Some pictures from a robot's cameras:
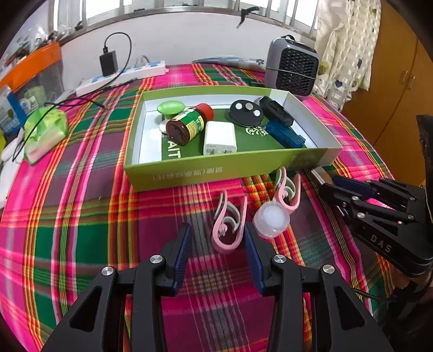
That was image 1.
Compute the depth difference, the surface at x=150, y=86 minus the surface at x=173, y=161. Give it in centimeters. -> 16.2 centimetres
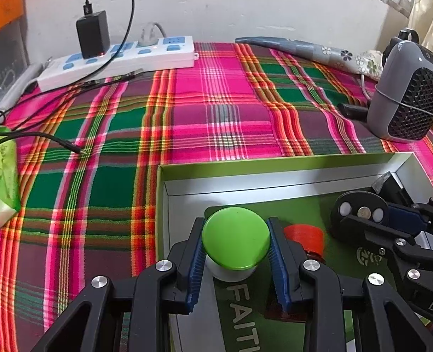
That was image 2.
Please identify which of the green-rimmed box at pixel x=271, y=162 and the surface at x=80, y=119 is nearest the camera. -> the green-rimmed box at pixel x=271, y=162
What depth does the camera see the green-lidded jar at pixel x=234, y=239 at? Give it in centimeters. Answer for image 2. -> 10.0 centimetres
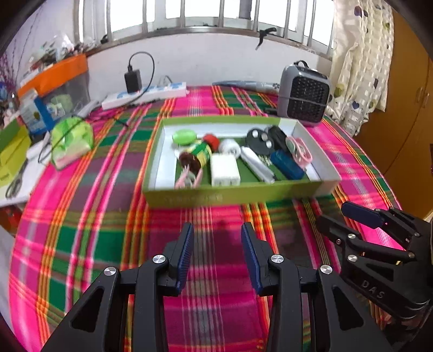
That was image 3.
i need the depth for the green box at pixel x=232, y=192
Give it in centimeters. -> 16.4 centimetres
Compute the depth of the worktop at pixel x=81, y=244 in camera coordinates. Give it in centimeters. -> 13.8 centimetres
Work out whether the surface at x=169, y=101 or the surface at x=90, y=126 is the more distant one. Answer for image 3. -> the surface at x=169, y=101
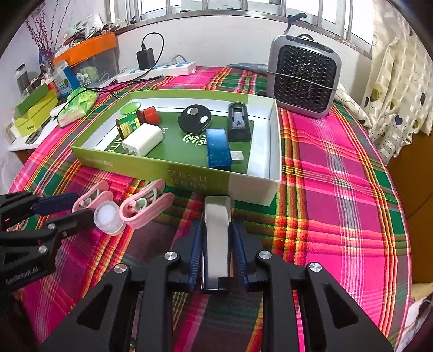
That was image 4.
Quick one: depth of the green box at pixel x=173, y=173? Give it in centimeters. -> 13.3 centimetres
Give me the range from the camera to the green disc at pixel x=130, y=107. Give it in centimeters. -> 19.5 centimetres
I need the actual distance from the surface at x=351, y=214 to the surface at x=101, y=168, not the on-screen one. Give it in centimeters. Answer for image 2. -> 19.8 centimetres
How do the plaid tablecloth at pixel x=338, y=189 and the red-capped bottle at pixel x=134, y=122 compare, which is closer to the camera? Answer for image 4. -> the plaid tablecloth
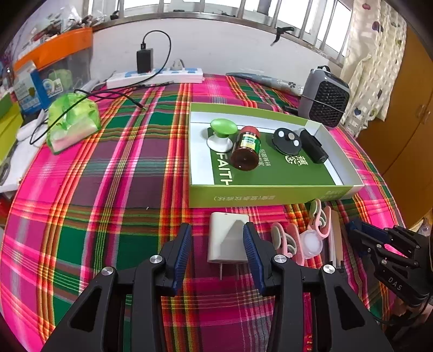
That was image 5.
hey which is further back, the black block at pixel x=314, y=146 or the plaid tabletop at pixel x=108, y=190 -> the black block
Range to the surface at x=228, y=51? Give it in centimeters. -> 46.3 centimetres
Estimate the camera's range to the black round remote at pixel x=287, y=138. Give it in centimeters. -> 21.6 centimetres
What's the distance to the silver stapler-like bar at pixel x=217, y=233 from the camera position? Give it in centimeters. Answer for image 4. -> 11.4 centimetres
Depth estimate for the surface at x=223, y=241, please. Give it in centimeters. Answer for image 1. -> 12.4 centimetres
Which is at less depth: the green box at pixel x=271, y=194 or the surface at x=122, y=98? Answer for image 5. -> the green box at pixel x=271, y=194
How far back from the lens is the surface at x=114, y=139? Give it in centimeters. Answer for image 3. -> 26.6 centimetres
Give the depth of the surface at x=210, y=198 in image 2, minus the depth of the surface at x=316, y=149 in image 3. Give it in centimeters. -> -6.7 centimetres
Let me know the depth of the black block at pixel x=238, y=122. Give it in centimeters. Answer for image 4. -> 18.0 centimetres
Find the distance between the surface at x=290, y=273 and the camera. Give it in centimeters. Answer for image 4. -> 6.6 centimetres
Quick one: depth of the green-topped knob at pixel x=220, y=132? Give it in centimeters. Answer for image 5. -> 18.2 centimetres
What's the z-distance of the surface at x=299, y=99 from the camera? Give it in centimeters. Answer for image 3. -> 27.0 centimetres
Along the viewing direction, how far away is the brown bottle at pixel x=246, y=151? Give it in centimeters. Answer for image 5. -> 17.0 centimetres
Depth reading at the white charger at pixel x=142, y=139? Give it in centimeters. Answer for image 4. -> 16.5 centimetres
